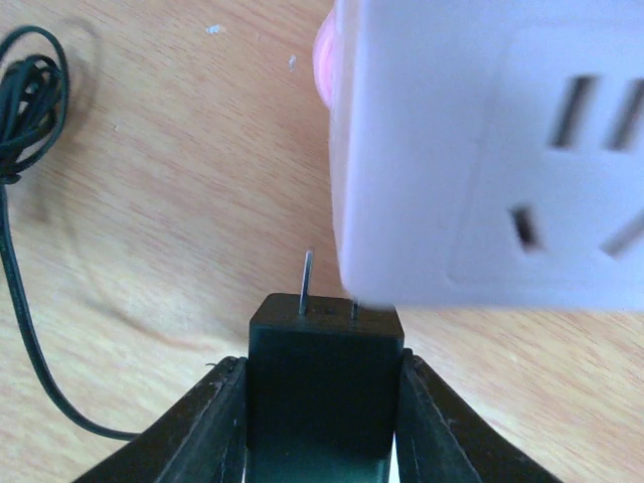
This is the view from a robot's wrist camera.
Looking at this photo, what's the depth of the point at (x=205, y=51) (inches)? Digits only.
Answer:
4.8
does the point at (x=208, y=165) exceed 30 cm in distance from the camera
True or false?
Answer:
False
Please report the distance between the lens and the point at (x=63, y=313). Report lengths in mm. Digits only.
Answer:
132
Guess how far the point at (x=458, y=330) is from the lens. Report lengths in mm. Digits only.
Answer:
135
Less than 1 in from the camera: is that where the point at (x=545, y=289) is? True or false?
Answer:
False
